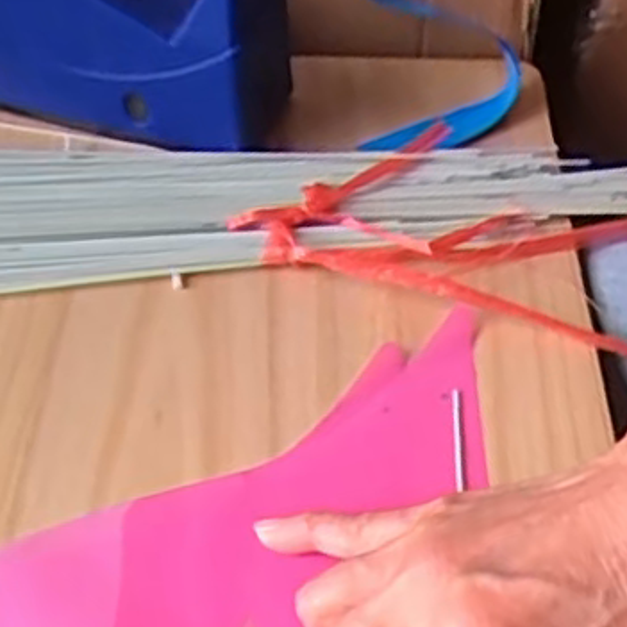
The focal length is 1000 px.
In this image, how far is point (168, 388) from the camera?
0.405 meters

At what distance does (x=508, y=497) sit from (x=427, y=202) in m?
0.189

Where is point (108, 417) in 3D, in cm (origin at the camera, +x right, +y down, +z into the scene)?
(-8.2, 4.1, 39.7)

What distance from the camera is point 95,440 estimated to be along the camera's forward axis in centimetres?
38.7

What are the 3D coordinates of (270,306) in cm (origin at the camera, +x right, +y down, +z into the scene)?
(-1.9, -0.3, 43.1)

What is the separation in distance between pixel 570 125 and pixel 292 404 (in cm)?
33.1

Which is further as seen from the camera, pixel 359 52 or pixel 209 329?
pixel 359 52

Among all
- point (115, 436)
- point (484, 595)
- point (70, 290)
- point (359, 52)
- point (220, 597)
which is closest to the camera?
point (484, 595)

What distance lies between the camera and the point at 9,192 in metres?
0.469

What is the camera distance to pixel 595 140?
2.090 ft

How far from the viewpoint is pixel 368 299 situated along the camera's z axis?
0.432 m

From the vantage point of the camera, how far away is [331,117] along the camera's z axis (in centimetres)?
54.2

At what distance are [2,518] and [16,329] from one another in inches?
3.74

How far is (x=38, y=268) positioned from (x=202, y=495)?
139 millimetres

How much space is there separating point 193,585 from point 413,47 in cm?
33.8

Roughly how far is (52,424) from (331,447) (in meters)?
0.111

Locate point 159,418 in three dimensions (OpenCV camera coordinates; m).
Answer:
(-0.061, 0.042, 0.395)

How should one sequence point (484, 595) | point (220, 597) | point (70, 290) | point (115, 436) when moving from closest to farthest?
point (484, 595)
point (220, 597)
point (115, 436)
point (70, 290)

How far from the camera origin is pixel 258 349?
1.362 ft

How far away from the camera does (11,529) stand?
1.170 feet

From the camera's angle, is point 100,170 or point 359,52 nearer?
point 100,170

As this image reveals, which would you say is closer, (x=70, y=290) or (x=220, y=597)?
(x=220, y=597)

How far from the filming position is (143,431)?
15.40 inches
